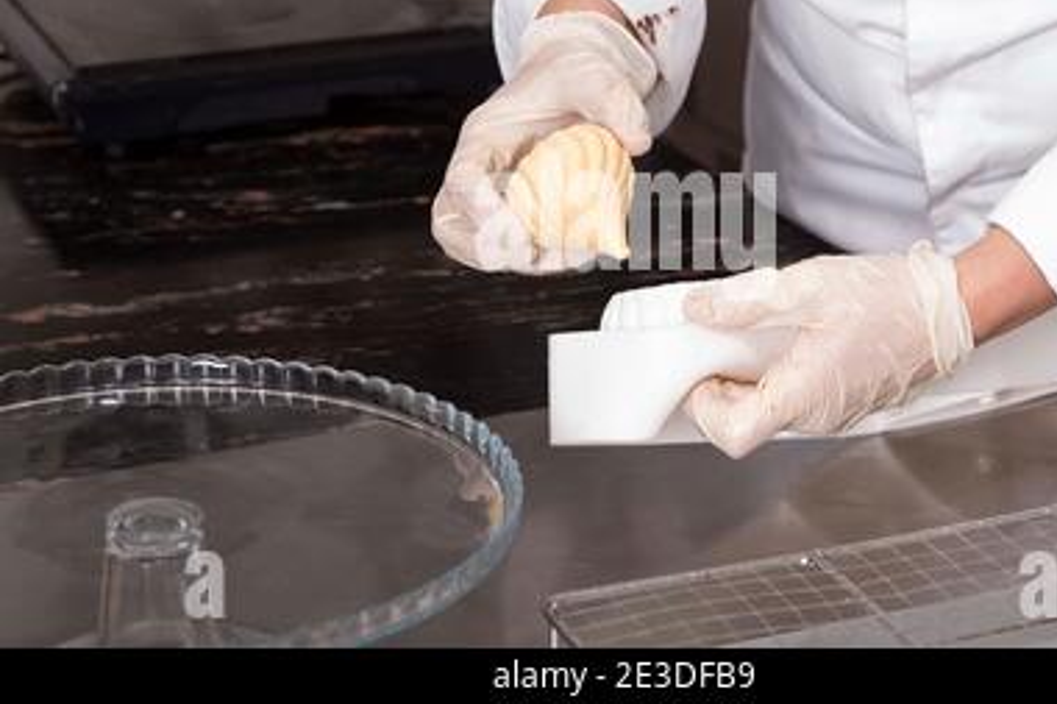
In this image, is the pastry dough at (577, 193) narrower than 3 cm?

Nope.

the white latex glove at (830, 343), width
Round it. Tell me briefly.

The estimated width of the white latex glove at (830, 343) is 8 cm.

